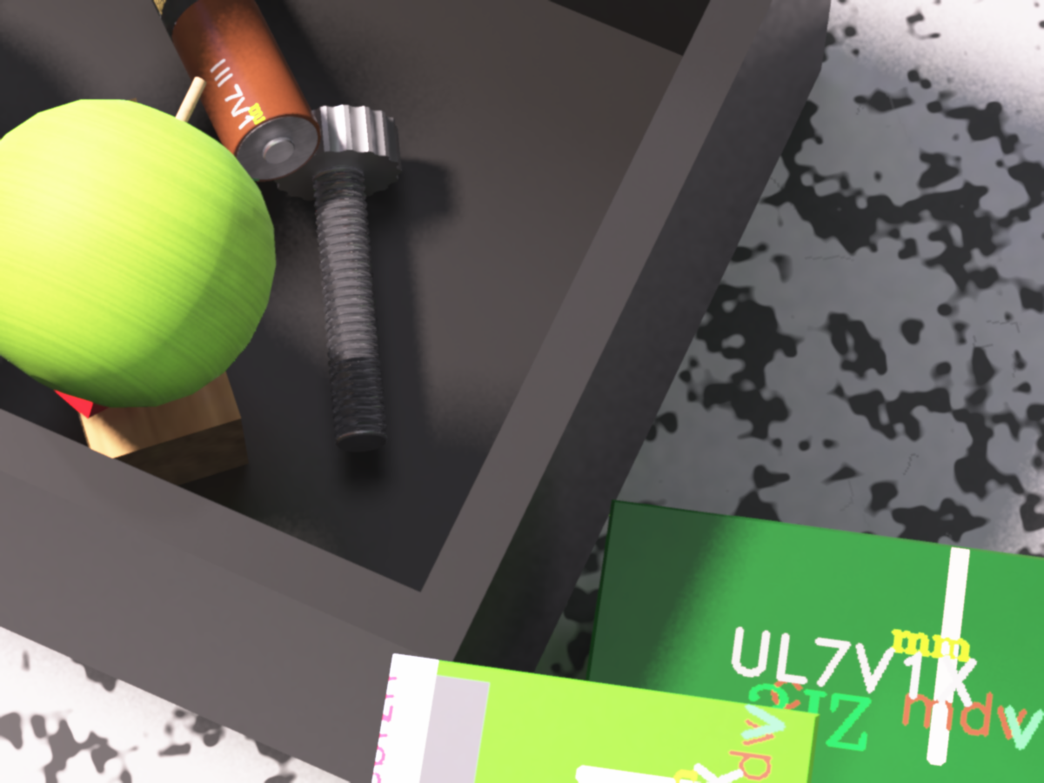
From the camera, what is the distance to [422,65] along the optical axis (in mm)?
1030

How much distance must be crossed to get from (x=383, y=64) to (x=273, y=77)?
0.053 meters

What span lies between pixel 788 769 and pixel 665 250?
0.179m

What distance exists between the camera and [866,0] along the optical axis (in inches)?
40.90

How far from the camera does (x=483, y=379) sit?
1.002 metres

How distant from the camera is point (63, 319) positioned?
87.0 centimetres

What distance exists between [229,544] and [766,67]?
0.164 m

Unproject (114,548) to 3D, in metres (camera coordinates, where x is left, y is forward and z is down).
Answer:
(0.081, 0.885, 0.031)

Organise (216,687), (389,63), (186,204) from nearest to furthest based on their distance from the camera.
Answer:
1. (186,204)
2. (216,687)
3. (389,63)

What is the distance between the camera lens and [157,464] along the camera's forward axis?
97.7 cm

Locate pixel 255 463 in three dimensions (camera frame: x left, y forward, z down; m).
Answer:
(0.060, 0.995, 0.016)

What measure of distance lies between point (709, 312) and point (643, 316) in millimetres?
98

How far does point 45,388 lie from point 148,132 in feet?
0.452

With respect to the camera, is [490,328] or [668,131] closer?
[668,131]

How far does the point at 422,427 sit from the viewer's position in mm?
998

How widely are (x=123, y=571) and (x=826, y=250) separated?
203 mm

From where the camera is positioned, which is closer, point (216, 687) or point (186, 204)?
point (186, 204)

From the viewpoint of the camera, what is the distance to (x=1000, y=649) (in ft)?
2.965

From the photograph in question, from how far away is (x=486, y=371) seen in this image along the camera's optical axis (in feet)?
3.290

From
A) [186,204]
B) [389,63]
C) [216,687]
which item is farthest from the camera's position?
[389,63]

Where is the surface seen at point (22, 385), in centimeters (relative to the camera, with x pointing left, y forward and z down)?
(11.2, 100.2, -0.1)

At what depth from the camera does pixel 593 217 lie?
1.016m

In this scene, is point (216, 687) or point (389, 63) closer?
point (216, 687)
